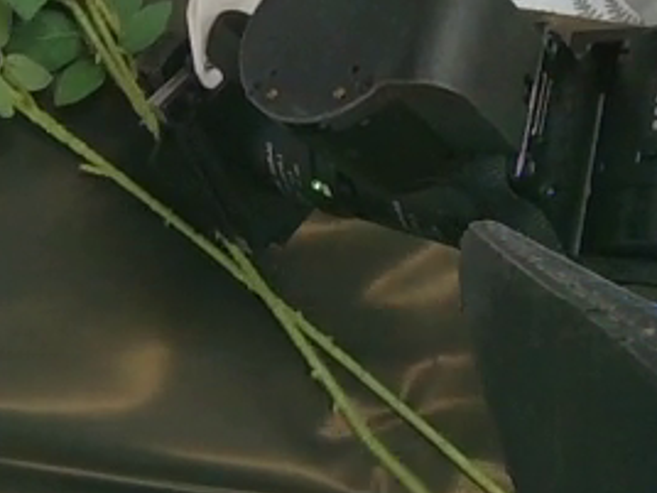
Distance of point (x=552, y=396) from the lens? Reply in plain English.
It's roughly 121 millimetres from the lens.
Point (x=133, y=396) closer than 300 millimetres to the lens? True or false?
False.
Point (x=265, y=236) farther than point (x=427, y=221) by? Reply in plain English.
My estimate is 76 millimetres.
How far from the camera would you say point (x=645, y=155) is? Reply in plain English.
About 269 millimetres.
